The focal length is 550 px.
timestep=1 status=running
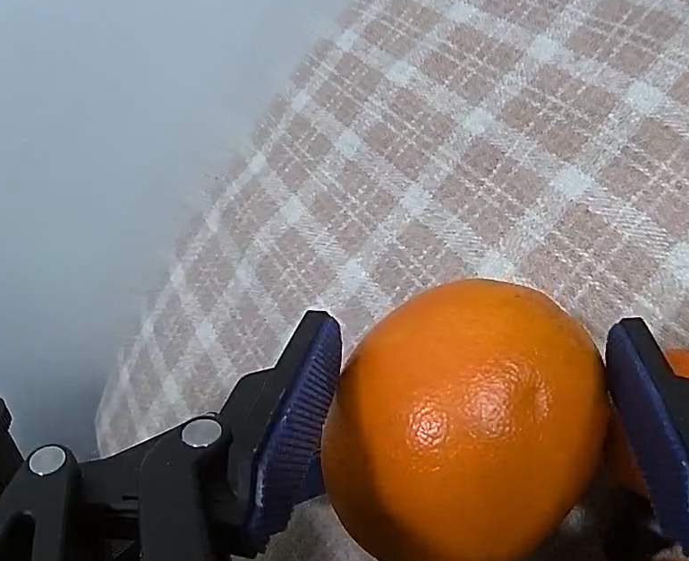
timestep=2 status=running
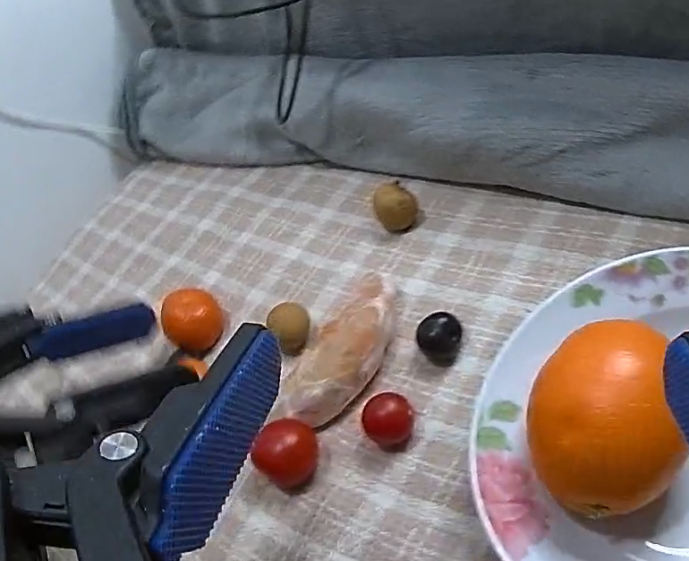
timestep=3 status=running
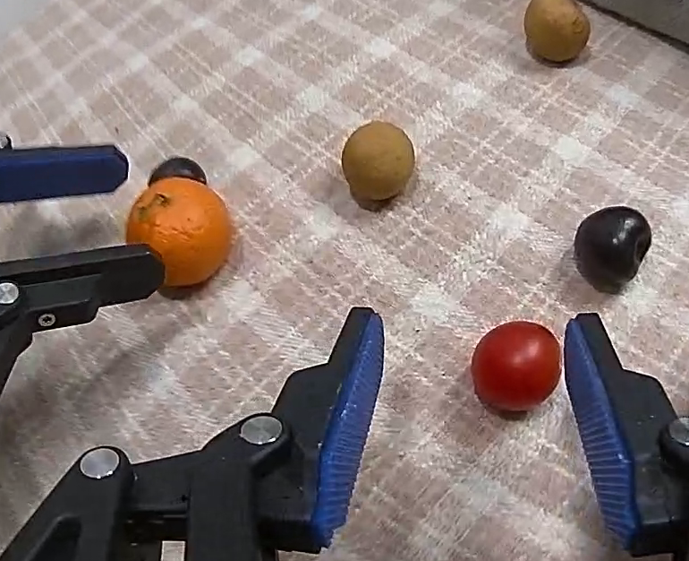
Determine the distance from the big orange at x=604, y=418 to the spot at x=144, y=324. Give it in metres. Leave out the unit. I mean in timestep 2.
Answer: 0.186
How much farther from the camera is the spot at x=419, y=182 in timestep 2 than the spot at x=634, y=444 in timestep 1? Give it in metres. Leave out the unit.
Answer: 0.281
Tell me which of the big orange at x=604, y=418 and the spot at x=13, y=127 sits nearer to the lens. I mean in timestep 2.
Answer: big orange at x=604, y=418
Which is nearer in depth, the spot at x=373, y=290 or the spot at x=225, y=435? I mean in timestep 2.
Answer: spot at x=225, y=435
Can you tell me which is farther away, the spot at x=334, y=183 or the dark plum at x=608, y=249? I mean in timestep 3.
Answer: spot at x=334, y=183
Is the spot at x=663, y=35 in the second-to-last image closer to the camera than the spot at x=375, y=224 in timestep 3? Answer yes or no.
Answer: no
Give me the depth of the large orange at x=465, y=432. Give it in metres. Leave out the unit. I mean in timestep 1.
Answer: 0.104
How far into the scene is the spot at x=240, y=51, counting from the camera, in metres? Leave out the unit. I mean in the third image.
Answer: 0.243
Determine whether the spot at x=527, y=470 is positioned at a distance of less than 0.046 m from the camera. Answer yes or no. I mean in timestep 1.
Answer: no
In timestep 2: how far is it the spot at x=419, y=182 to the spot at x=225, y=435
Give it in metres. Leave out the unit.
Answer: 0.300
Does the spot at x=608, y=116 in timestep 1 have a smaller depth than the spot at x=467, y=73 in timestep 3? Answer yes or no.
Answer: yes
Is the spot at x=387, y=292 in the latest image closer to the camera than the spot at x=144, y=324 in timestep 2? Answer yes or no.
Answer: yes
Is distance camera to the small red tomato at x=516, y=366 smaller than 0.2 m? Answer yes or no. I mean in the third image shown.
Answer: yes
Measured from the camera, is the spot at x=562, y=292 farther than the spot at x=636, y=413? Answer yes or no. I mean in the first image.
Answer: yes
